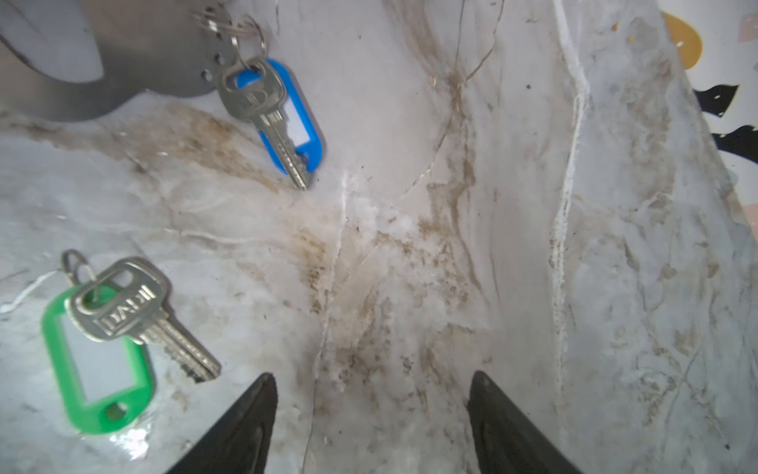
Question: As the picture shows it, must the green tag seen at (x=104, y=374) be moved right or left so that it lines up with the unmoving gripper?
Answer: Right

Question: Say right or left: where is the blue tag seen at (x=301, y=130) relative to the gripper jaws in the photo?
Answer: Left

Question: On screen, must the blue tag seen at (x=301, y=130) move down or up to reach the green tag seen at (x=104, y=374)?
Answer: Down

